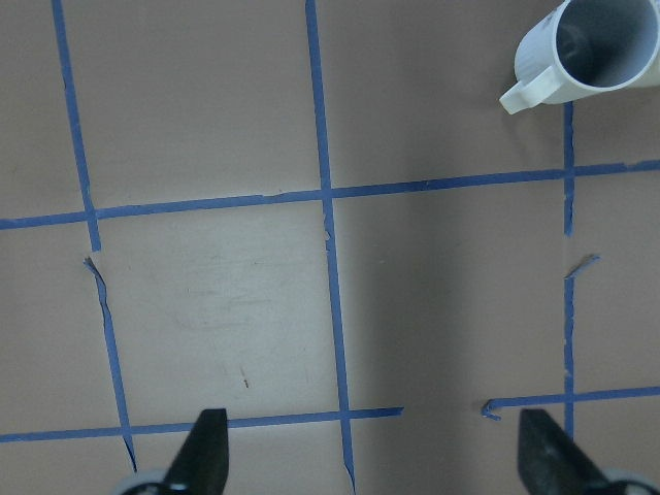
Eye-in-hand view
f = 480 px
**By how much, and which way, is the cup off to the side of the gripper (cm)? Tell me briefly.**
About 22.8 centimetres right.

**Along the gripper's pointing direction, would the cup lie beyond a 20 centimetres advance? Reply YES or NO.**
YES

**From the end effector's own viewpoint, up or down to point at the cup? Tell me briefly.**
Up, as the camera sees it.

